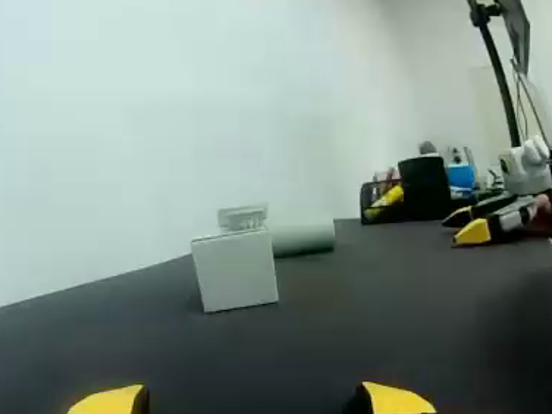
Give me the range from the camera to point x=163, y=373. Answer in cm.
15.2 cm

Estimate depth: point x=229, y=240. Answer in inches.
10.0 in

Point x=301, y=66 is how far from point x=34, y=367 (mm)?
1189 mm

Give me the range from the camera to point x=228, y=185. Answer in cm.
79.3 cm

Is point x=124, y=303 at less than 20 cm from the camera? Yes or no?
No

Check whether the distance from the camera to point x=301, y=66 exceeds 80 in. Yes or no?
No

